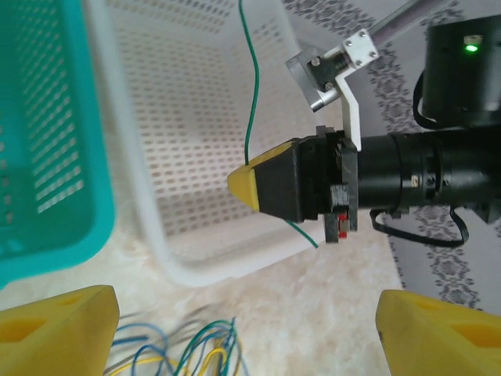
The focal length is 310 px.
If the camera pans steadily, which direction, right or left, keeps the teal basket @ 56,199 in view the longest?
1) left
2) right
1) left
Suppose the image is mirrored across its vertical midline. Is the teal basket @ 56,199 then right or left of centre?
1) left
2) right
2) right
